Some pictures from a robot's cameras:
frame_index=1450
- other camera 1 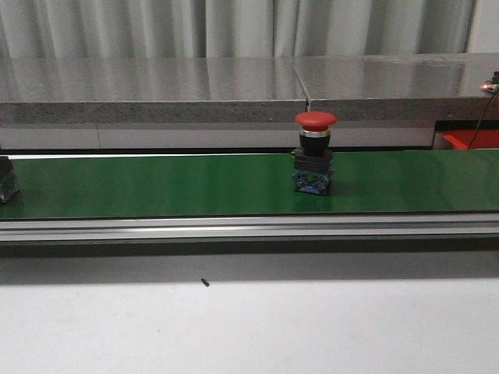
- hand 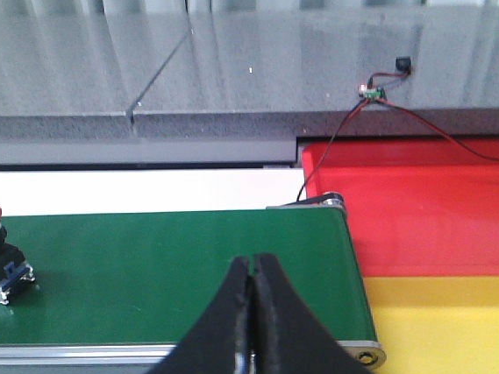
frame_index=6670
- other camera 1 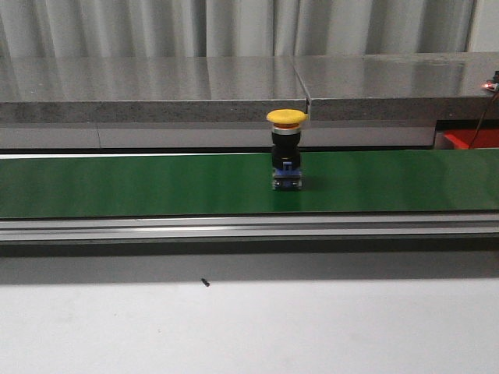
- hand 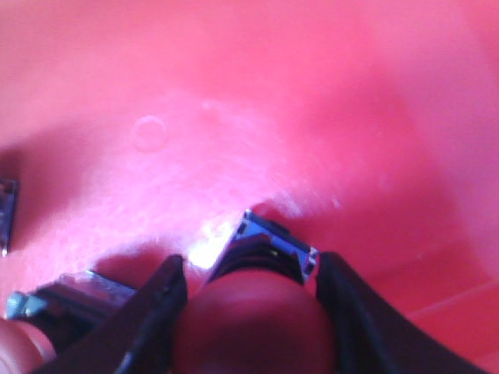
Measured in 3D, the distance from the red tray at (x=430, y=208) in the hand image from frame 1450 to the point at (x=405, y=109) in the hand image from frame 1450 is 12.8 cm.
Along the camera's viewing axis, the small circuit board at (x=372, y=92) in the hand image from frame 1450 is 56.2 cm out.
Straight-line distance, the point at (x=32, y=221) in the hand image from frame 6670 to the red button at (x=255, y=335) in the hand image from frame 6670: 13.9 cm.
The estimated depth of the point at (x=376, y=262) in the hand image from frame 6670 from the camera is 17.2 cm.
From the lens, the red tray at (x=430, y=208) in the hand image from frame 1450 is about 52.1 cm away.
